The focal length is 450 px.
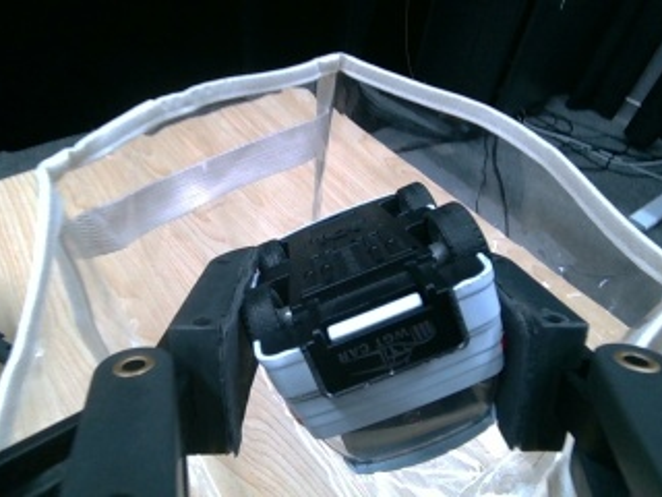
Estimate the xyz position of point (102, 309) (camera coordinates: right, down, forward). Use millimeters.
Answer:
(-130, 35, 251)

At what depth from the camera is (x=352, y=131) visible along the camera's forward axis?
1.978 feet

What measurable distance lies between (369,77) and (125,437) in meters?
0.255

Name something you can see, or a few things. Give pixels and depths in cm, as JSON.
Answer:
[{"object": "toy car", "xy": [369, 280], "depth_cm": 7.6}]

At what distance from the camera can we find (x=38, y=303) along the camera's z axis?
147mm

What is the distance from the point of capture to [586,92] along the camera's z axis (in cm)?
259.6

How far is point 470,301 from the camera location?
72 millimetres

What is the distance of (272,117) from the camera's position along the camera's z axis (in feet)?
1.972

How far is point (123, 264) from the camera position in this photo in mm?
409

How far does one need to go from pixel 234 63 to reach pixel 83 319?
3.549ft

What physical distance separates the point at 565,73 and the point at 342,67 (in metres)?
2.650

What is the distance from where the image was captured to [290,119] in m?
0.603

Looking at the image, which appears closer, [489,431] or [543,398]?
[543,398]

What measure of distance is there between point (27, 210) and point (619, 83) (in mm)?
2945

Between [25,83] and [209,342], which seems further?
[25,83]

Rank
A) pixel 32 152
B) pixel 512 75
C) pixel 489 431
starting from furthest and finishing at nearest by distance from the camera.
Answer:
1. pixel 512 75
2. pixel 32 152
3. pixel 489 431

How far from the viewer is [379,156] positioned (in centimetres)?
56.9

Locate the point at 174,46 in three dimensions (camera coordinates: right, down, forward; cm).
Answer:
(-36.5, -47.1, 103.7)
